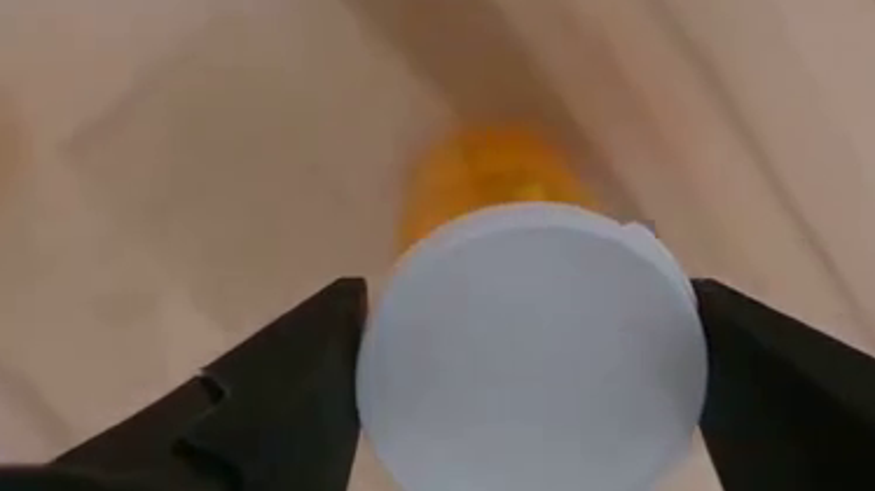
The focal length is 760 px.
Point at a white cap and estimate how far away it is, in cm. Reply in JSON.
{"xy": [532, 356], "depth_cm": 9.3}
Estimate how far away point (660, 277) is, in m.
0.091
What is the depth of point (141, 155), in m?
0.163
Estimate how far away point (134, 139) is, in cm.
16.2
